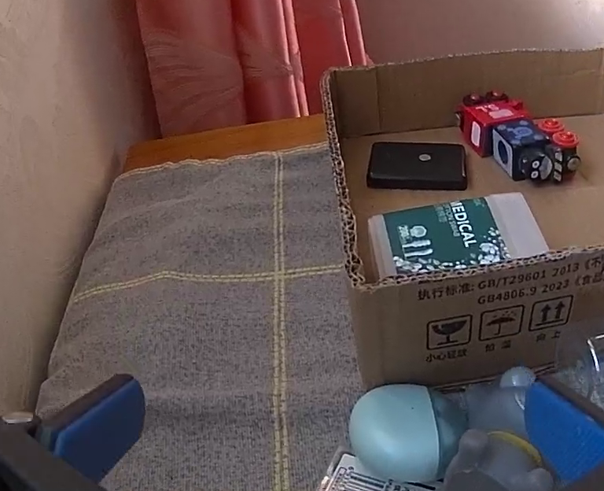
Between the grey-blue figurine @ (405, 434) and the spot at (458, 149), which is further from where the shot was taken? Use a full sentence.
Out of the spot at (458, 149) and the grey-blue figurine @ (405, 434), the one further from the camera is the spot at (458, 149).
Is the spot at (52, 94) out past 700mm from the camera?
no
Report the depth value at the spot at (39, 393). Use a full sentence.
The image puts the spot at (39, 393) at a depth of 299mm.
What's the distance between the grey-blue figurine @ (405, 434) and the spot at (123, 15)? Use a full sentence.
The straight-line distance between the grey-blue figurine @ (405, 434) and the spot at (123, 15) is 499mm.
